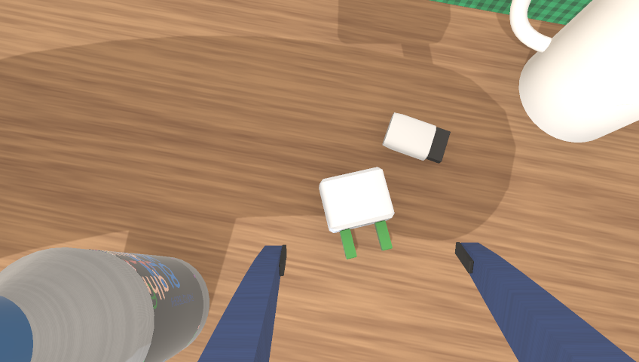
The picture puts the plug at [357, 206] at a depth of 233mm.
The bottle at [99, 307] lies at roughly 125mm from the camera.
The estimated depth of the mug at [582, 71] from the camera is 216mm.
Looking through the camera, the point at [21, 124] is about 256mm away.
